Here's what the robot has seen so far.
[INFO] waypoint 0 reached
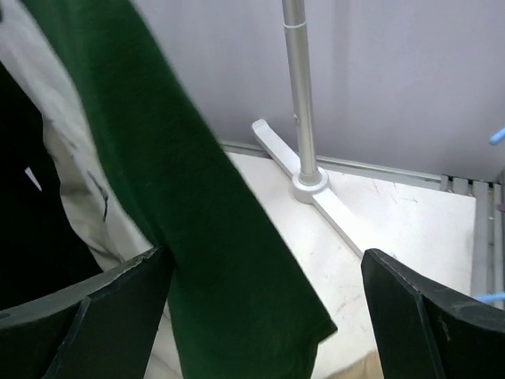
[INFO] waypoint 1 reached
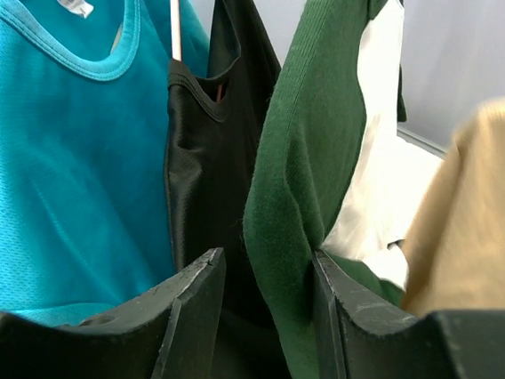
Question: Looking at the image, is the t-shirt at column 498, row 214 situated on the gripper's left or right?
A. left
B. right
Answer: B

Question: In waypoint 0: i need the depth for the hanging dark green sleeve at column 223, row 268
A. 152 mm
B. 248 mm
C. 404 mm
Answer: A

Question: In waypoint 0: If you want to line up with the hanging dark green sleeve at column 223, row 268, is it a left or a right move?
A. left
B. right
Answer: A

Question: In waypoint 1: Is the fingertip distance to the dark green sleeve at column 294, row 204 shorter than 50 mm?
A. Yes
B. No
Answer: A

